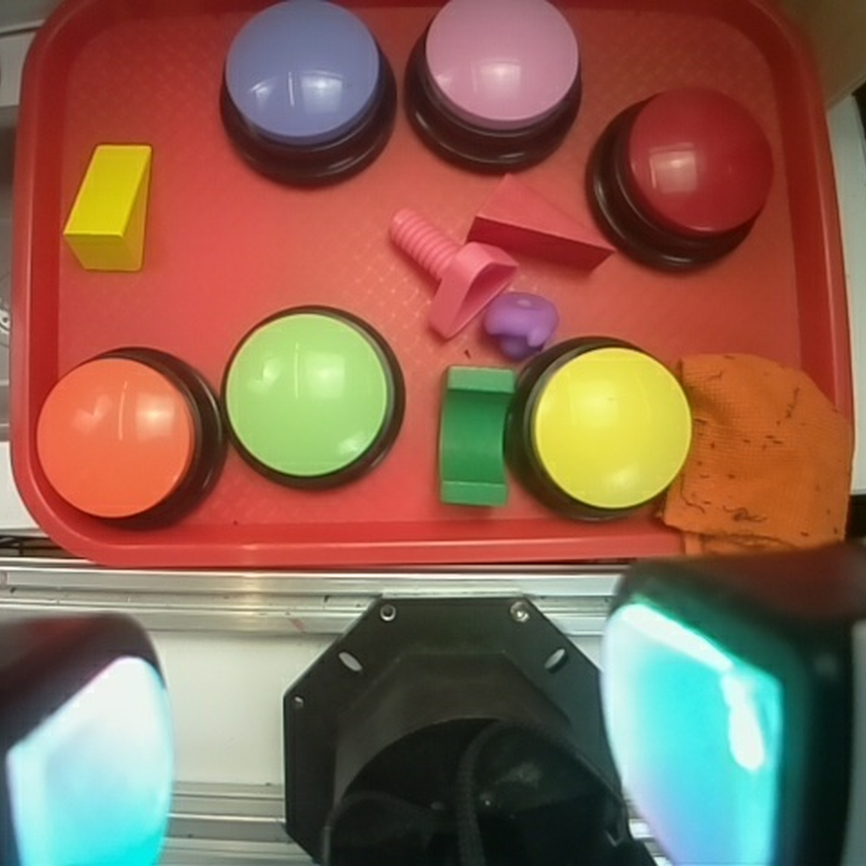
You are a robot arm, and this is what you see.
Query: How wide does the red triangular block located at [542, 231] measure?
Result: approximately 0.027 m
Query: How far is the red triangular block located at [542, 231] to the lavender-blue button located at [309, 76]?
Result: approximately 0.126 m
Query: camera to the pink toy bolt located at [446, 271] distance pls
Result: approximately 0.261 m
